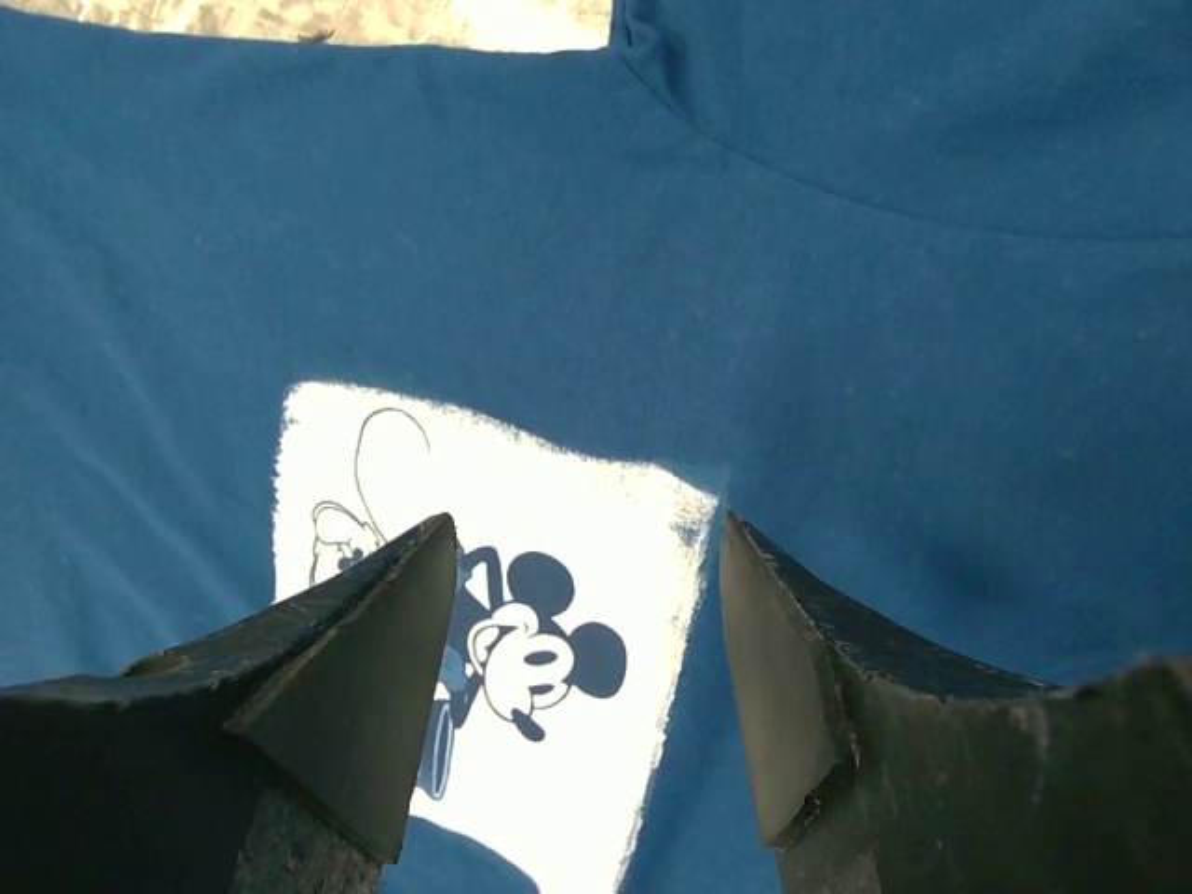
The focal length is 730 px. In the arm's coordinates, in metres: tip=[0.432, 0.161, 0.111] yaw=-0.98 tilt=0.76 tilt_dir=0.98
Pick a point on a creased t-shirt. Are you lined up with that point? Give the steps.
Creased t-shirt: pixel (833, 270)
Going straight down, the gripper lands at: (692, 452)
Gap right in the image ≈ 0.040 m
Gap up in the image ≈ 0.055 m
Image right, in the arm's axes = (cos(yaw), sin(yaw)) = (cos(-0.98), sin(-0.98)) = (0.557, -0.830)
Image up, in the arm's axes = (-sin(yaw), cos(yaw)) = (0.830, 0.557)
Move = gap right × image right + gap up × image up = 0.040 × (0.557, -0.830) + 0.055 × (0.830, 0.557) = (0.068, -0.003) m
Goal = tip + move = (0.432, 0.161) + (0.068, -0.003) = (0.500, 0.158) m
Length of the move = √(0.068² + (-0.003)²) = 0.068 m
Lined up (within 0.02 m)? 0.068 ≥ 0.02, so no
